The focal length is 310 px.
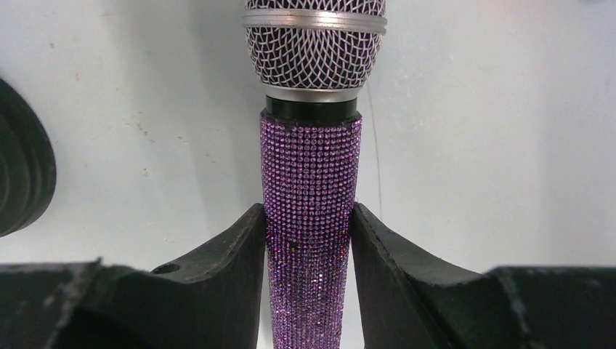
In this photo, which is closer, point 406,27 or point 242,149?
point 406,27

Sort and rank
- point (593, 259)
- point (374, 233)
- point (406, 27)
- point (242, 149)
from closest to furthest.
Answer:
point (374, 233) → point (406, 27) → point (242, 149) → point (593, 259)

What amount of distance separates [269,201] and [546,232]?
17.9 centimetres

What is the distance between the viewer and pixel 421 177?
183mm

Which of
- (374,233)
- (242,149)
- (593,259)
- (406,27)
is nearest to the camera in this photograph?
(374,233)

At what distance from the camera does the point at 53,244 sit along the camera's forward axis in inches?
7.90

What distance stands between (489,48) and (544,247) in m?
0.130

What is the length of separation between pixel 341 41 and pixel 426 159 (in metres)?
0.106

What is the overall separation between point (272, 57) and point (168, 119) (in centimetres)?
9.9

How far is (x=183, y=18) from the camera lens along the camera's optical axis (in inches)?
6.17

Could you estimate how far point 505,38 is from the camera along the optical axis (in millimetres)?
158

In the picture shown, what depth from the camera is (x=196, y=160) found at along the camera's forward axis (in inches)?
7.13

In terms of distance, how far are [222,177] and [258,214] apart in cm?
6.9

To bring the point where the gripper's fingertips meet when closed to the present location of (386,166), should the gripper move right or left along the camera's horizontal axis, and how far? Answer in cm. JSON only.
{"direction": "right", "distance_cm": 4.5}

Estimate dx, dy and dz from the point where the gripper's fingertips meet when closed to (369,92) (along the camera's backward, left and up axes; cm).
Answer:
(-1.8, -3.2, 6.2)

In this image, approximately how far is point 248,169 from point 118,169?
77mm

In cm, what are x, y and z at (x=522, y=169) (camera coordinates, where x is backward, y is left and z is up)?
(-18.0, -12.4, 0.4)

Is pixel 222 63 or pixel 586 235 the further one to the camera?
pixel 586 235

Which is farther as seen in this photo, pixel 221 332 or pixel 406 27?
pixel 406 27

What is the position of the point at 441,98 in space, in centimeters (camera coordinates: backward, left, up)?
(-16.8, -7.1, 4.2)

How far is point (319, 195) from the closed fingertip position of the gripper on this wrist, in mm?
33

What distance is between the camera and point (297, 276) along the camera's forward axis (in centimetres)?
13.3

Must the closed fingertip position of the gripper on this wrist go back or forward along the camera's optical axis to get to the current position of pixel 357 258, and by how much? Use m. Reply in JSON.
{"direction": "back", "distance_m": 0.022}

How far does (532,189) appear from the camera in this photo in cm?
18.4

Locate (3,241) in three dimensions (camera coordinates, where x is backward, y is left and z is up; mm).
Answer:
(-200, 198, -42)

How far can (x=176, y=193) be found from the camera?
18.8 cm

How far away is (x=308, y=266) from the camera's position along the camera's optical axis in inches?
5.12
